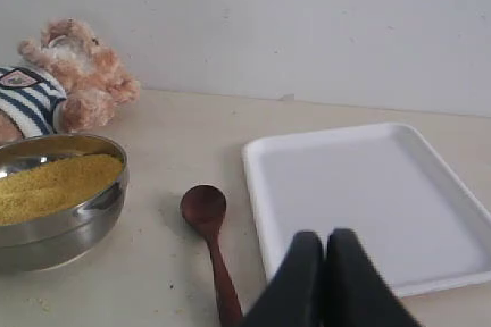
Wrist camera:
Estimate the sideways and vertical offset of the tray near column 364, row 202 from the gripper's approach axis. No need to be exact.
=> You'd move 4 cm to the right and 18 cm down.
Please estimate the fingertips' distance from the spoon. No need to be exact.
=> It measures 36 cm.
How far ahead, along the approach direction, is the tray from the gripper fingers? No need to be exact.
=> About 36 cm along the axis.
